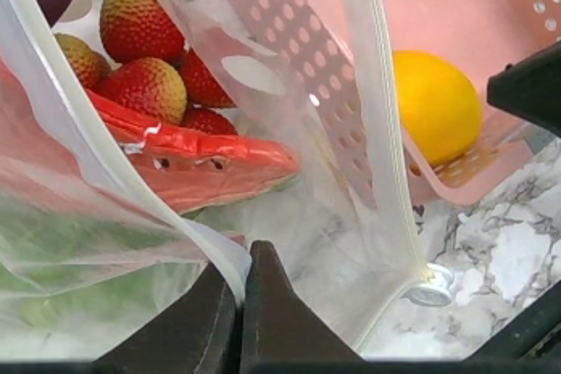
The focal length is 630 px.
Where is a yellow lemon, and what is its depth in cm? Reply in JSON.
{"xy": [439, 105], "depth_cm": 34.1}
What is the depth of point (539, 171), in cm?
43.9
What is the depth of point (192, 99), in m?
0.288
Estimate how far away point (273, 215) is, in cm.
36.2
